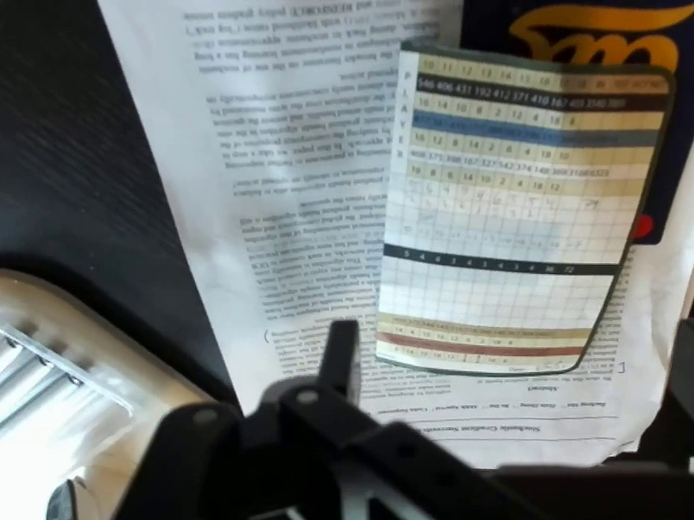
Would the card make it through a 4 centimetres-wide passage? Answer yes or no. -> no
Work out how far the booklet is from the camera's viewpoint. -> about 19.3 centimetres
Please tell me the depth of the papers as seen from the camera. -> about 24.1 centimetres
